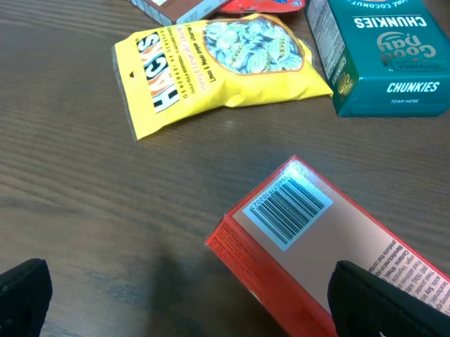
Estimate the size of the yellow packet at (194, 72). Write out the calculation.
Actual size ≈ 16.1 cm
Endpoints: (122, 89), (307, 47)
Size in the image = √((307 − 122)² + (89 − 47)²) = 190 px
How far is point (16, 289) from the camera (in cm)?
7.9
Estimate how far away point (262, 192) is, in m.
0.16
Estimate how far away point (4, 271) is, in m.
0.19
